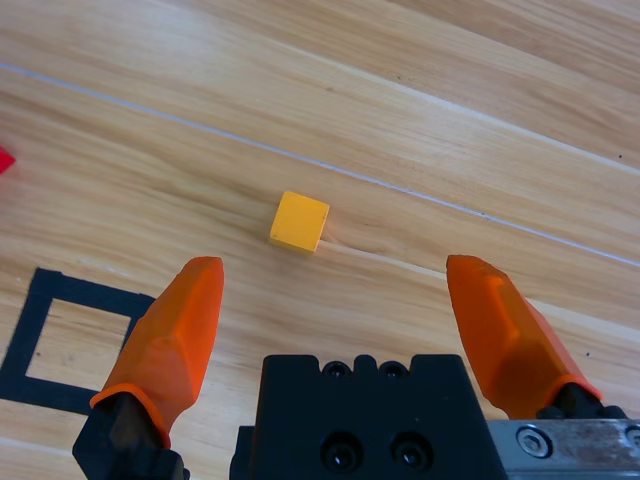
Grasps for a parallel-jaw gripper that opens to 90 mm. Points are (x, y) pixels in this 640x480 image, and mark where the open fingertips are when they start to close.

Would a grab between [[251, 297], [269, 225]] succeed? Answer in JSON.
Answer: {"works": false, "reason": "finger_hits_object"}

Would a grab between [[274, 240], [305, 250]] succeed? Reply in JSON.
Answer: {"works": false, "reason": "too_narrow"}

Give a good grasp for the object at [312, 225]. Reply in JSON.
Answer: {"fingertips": [[262, 215], [329, 237]]}

